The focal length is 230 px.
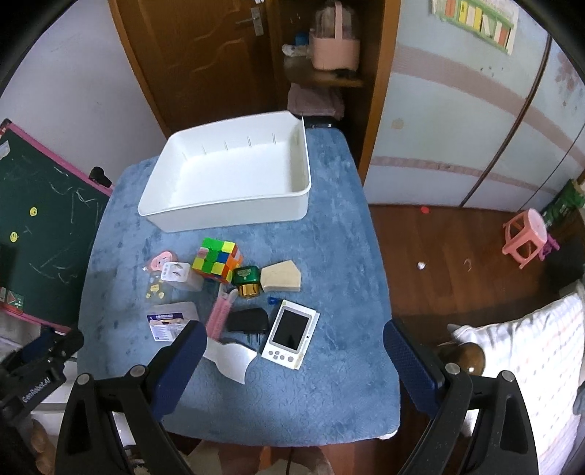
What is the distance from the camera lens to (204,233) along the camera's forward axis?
0.389m

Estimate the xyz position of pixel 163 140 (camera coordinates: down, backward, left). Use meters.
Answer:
(-0.825, -1.224, 0.935)

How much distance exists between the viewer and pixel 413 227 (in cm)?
111.4

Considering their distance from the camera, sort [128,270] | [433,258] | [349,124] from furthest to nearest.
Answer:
[433,258] > [349,124] > [128,270]

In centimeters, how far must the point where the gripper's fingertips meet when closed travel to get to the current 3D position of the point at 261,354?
18.9

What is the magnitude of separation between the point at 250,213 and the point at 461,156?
3.419 ft

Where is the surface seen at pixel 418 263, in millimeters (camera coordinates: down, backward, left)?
(29, -1026, -616)

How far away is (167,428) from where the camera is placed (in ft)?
0.812

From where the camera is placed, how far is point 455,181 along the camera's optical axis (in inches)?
37.08

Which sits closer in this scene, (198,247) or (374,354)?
(374,354)

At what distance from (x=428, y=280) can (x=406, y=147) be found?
64.2 cm

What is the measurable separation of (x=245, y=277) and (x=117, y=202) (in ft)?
1.518

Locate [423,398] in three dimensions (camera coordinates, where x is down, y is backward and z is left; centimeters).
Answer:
(5.6, -6.6, -5.0)

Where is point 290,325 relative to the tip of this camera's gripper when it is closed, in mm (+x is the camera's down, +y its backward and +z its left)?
(55, -168, 9)

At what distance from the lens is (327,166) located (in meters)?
0.438

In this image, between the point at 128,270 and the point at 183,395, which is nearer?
the point at 183,395

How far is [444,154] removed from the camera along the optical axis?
788mm

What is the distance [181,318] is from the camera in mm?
282

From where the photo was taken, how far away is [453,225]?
111.3cm

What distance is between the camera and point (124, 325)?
1.055 feet

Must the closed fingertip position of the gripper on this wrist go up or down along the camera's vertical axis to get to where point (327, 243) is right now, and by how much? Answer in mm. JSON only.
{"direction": "up", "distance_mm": 61}

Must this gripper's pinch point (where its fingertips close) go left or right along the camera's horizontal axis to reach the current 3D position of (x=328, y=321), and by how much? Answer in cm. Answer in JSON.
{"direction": "right", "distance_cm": 4.5}

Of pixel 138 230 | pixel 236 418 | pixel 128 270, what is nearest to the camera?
pixel 236 418

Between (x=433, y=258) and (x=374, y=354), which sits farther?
(x=433, y=258)

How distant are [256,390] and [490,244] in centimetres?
154.2

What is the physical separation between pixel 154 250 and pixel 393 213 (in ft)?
3.764

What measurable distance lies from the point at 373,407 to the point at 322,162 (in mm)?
459
